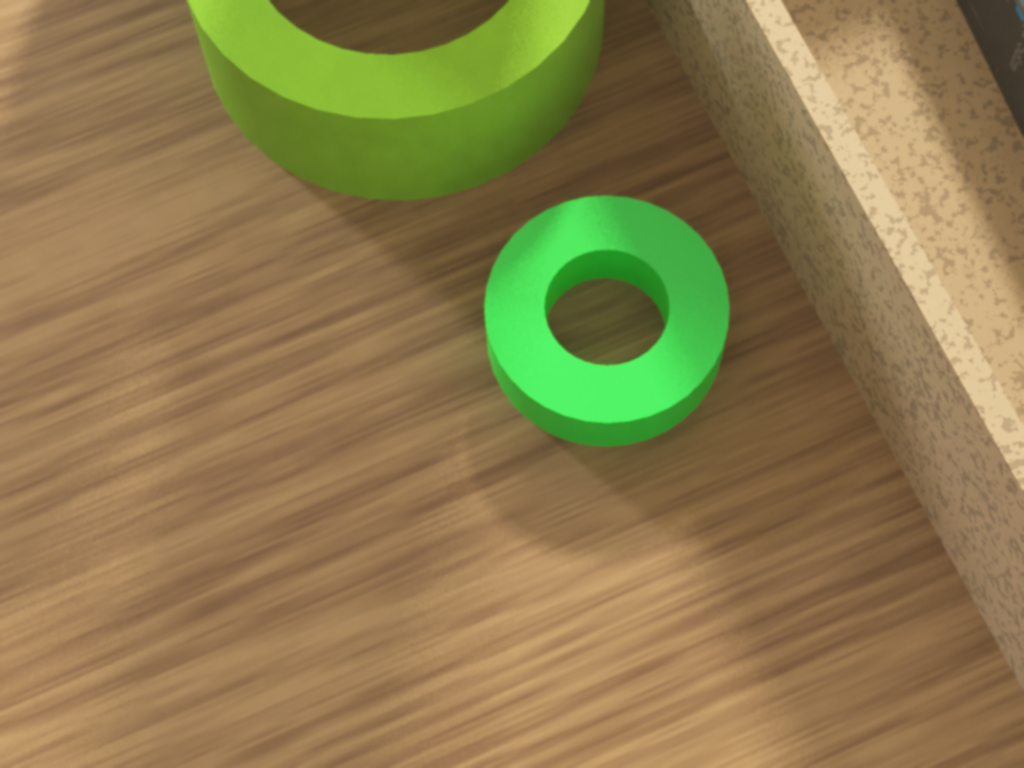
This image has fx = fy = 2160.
How far off is the spot at (492, 367) from whoever took this picture? Measure in inches. Answer: Approximately 22.2 inches.
The spot at (907, 410) from the spot at (492, 367), distance? Measure in inches. Answer: Approximately 4.3 inches.
At what distance from the camera does the spot at (337, 276) appear? Measure in inches. Answer: Approximately 22.6 inches.
If I'm looking through this camera, how far away is the spot at (341, 566)? Measure in inches. Answer: Approximately 21.6 inches.
Distance of the spot at (193, 318) from the lens? Measure in inches. Answer: Approximately 22.5 inches.
